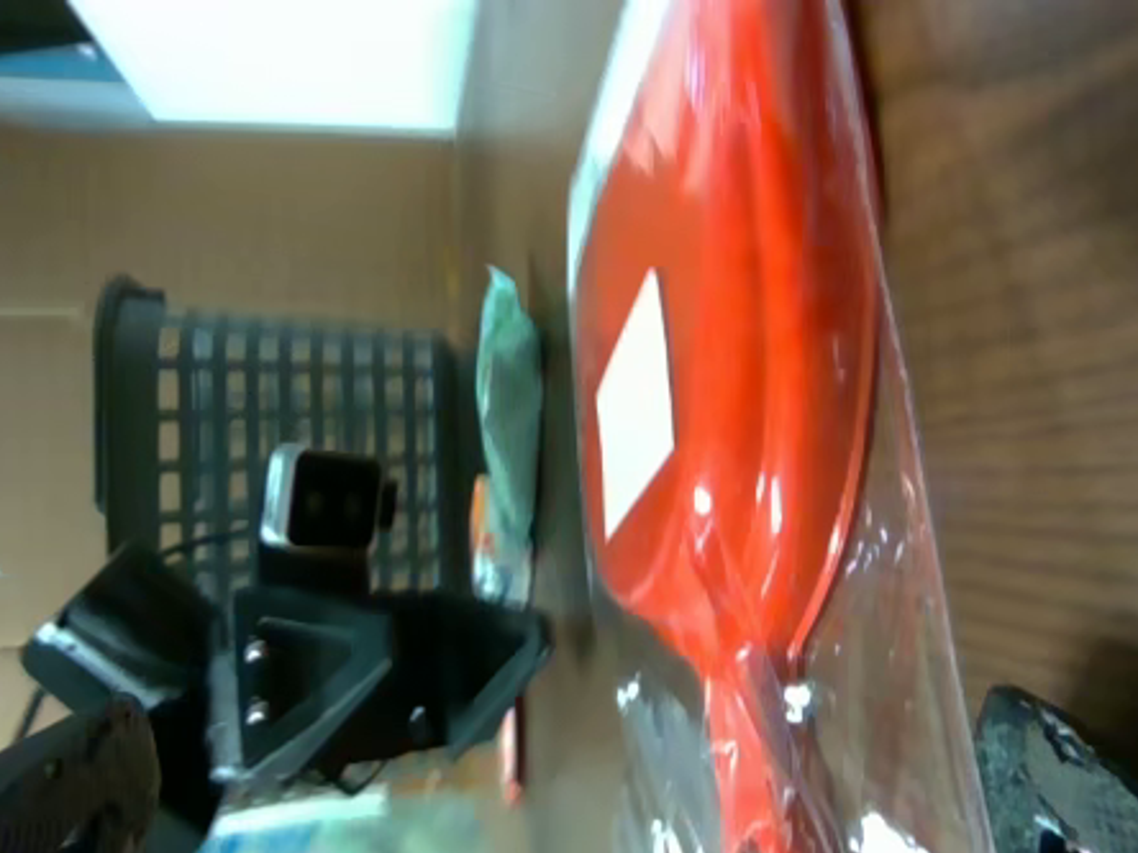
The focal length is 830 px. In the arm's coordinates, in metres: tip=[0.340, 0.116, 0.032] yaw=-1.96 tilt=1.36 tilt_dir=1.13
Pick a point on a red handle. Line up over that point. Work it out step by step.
Red handle: pixel (780, 841)
Where the gripper would land: (982, 699)
Gap right in the picture ≈ -0.035 m
Gap up in the picture ≈ -0.060 m
Picture right, in the arm's axes = (cos(yaw), sin(yaw)) = (cos(-1.96), sin(-1.96)) = (-0.379, -0.925)
Picture up, in the arm's axes = (-sin(yaw), cos(yaw)) = (0.925, -0.379)
Move = gap right × picture right + gap up × picture up = -0.035 × (-0.379, -0.925) + (-0.060) × (0.925, -0.379) = (-0.042, 0.055) m
Target = tip + move = (0.340, 0.116) + (-0.042, 0.055) = (0.298, 0.171) m
Length of the move = √((-0.042)² + 0.055²) = 0.069 m
Lined up before moving (within 0.02 m)? 0.069 ≥ 0.02, so no
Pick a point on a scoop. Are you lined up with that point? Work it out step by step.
Scoop: pixel (729, 242)
Where the gripper would land: (982, 699)
Gap right in the picture ≈ -0.084 m
Gap up in the picture ≈ 0.046 m
Picture right, in the arm's axes = (cos(yaw), sin(yaw)) = (cos(-1.96), sin(-1.96)) = (-0.379, -0.925)
Picture up, in the arm's axes = (-sin(yaw), cos(yaw)) = (0.925, -0.379)
Move = gap right × picture right + gap up × picture up = -0.084 × (-0.379, -0.925) + 0.046 × (0.925, -0.379) = (0.074, 0.060) m
Target = tip + move = (0.340, 0.116) + (0.074, 0.060) = (0.414, 0.176) m
Length of the move = √(0.074² + 0.060²) = 0.095 m
Lined up (within 0.02 m)? 0.095 ≥ 0.02, so no
